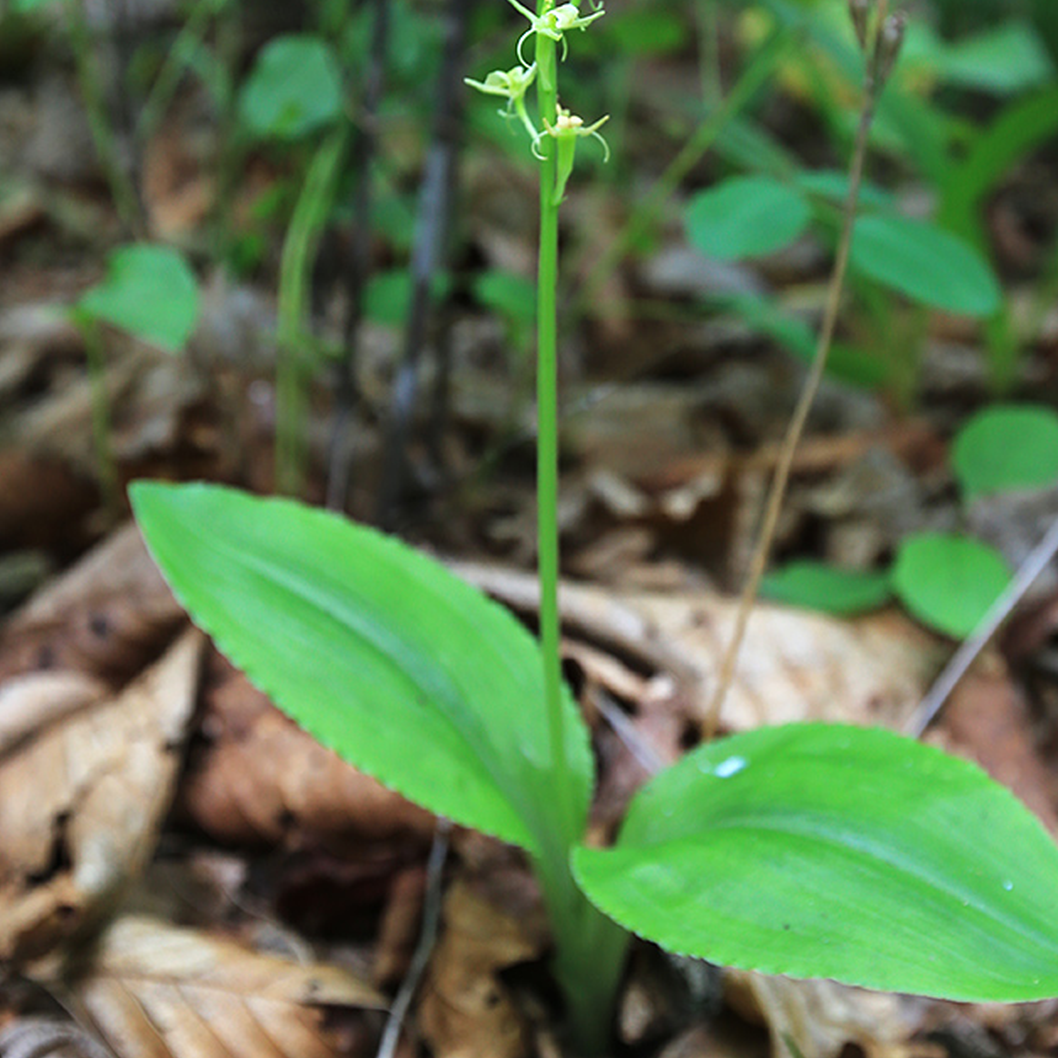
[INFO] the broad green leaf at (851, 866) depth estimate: 24 cm
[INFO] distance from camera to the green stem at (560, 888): 27 cm
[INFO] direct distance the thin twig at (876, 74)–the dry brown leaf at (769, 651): 13 cm
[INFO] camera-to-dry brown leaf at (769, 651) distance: 36 cm
